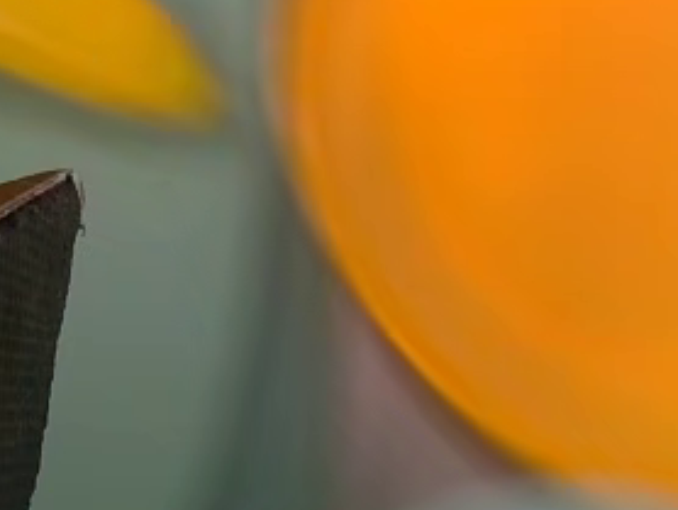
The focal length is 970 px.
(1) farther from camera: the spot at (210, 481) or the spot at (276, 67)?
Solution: The spot at (276, 67).
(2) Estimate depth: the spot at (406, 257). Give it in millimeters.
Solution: 206 millimeters.
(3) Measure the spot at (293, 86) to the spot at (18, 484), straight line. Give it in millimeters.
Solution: 141 millimeters.
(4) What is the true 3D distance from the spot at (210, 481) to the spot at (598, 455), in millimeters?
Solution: 80 millimeters.
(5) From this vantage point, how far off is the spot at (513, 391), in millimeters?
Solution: 203 millimeters.
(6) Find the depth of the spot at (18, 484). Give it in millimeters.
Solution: 85 millimeters.
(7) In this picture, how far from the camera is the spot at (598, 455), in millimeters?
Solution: 205 millimeters.
